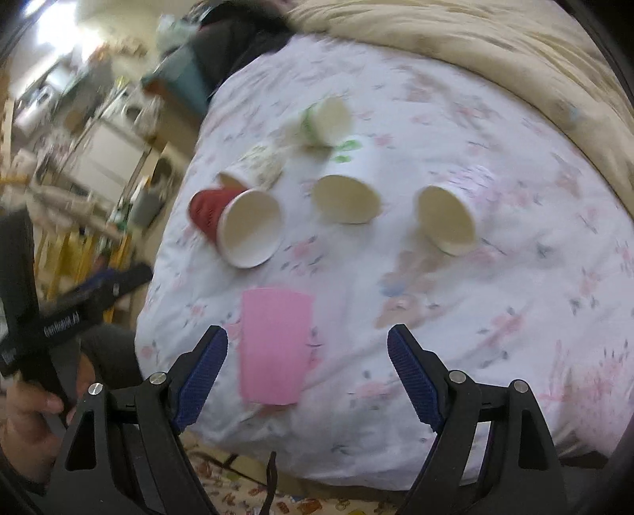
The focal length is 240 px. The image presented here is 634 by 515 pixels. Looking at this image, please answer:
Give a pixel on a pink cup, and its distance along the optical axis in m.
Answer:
[274, 345], 0.191 m

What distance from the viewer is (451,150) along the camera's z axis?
241 millimetres

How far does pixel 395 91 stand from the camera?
314mm

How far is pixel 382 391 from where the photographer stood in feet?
0.567

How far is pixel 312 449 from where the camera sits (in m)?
0.180

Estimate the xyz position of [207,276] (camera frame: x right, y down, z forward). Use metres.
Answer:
(-0.133, 0.017, 0.311)

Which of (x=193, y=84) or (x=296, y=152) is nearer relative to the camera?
(x=296, y=152)

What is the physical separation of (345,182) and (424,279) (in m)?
0.115

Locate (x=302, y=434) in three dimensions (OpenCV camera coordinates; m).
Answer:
(-0.004, 0.157, 0.184)

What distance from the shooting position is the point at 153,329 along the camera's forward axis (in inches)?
11.55

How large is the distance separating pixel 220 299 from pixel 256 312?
113 mm

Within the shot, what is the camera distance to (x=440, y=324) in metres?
0.182

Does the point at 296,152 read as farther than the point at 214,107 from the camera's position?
No

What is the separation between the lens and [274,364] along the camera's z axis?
18.7 cm

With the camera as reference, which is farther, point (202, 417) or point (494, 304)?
point (202, 417)

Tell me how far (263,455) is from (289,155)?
0.395 metres

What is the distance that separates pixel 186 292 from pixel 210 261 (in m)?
0.059

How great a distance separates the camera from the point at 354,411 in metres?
0.176
